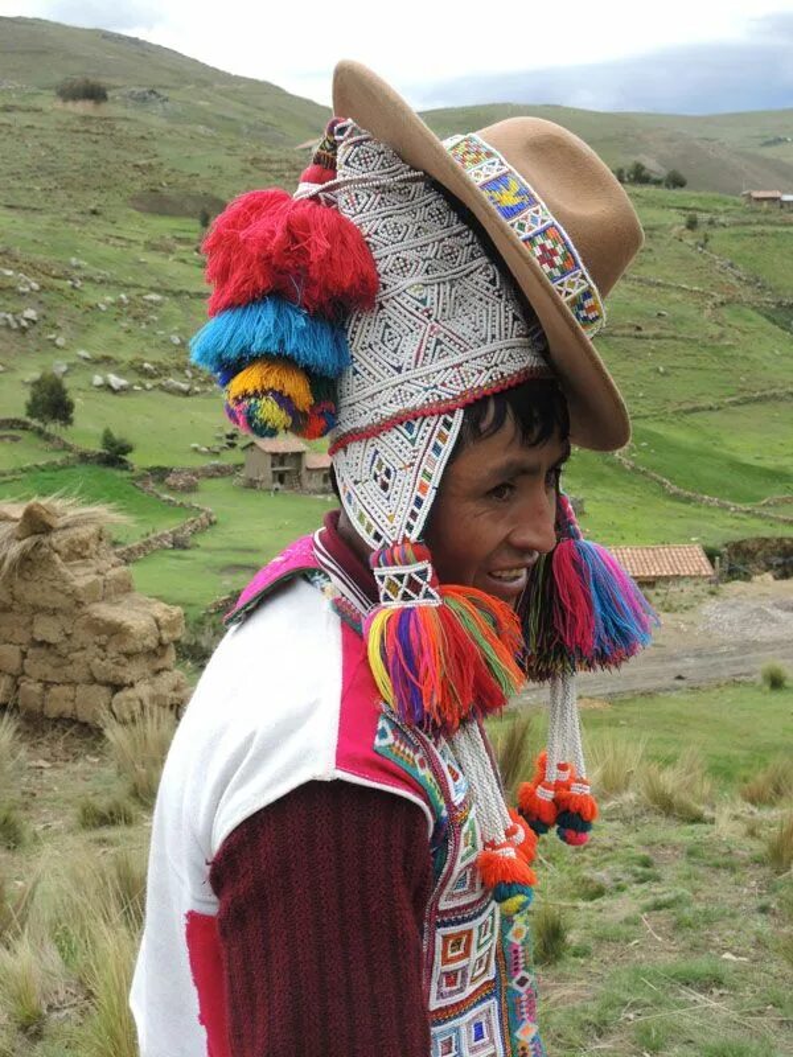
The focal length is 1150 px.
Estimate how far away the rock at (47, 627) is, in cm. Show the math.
Opposite edges: (32, 629), (65, 629)
True size ≈ 28.5 cm
Apparent size = 65 - 32 = 33 px
Distance from the camera = focal length · true size / apparent size = 1150 · 28.5 / 33 = 993.2 cm
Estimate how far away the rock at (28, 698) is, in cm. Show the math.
Opposite edges: (29, 679), (29, 714)
True size ≈ 30.1 cm
Apparent size = 714 - 679 = 35 px
Distance from the camera = focal length · true size / apparent size = 1150 · 30.1 / 35 = 989.0 cm
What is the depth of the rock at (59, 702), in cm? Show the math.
Opposite edges: (59, 685), (59, 719)
True size ≈ 30.0 cm
Apparent size = 719 - 685 = 34 px
Distance from the camera = focal length · true size / apparent size = 1150 · 30.0 / 34 = 1014.7 cm
